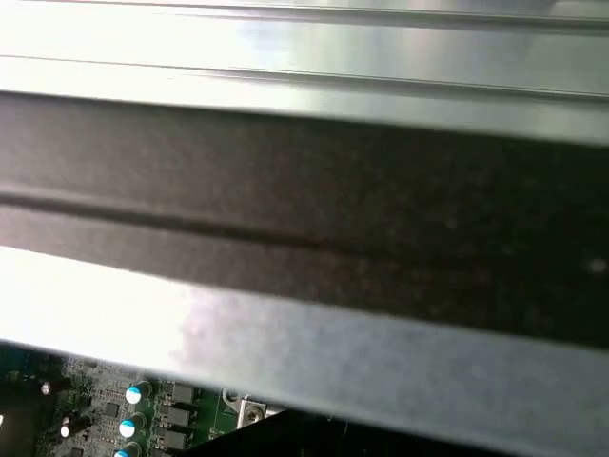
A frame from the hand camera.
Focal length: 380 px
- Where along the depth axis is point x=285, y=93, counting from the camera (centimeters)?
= 21.1
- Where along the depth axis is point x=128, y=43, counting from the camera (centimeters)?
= 22.8
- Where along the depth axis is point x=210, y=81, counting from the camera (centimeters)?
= 21.9
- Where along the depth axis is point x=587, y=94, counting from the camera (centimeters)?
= 18.3
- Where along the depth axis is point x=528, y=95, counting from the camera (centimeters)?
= 18.9
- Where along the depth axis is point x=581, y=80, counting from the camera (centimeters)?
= 18.4
